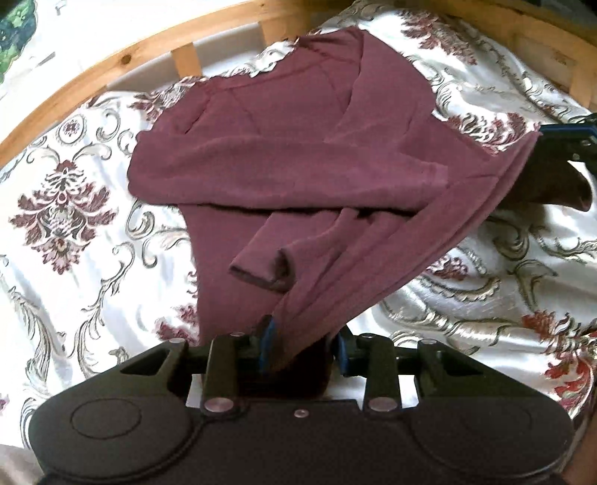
does the surface at (431,292) sit further than 10 cm away from the lens
A: No
B: Yes
Answer: B: Yes
Which object lies further away from the lens, the surface at (539,252) or the surface at (303,156)?
A: the surface at (539,252)
B: the surface at (303,156)
Answer: B: the surface at (303,156)
Looking at this photo, is the surface at (485,120) or the surface at (122,164) farther from where the picture was taken?
A: the surface at (485,120)
B: the surface at (122,164)
Answer: B: the surface at (122,164)
depth from camera for the surface at (482,76)
A: 13.3 cm
B: 20.6 cm
C: 32.1 cm
D: 8.5 cm
Answer: C: 32.1 cm
What's the 3D distance the surface at (539,252) to the surface at (485,120)?
A: 10.8 cm
B: 21.1 cm
Answer: B: 21.1 cm
How far would I have to move to get from the surface at (431,292) to the surface at (122,164) in a straight line?
A: 91.7 cm
B: 43.3 cm
Answer: B: 43.3 cm
distance camera the surface at (255,92)
A: 59.1 cm
B: 34.7 cm
Answer: B: 34.7 cm
